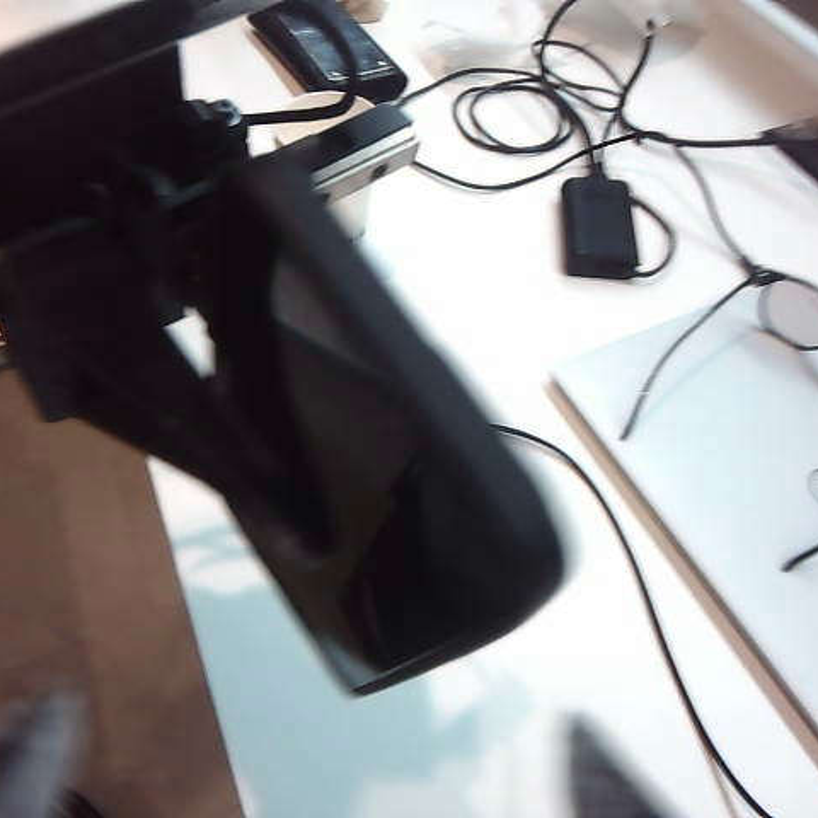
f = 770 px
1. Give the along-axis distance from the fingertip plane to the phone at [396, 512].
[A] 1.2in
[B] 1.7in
B
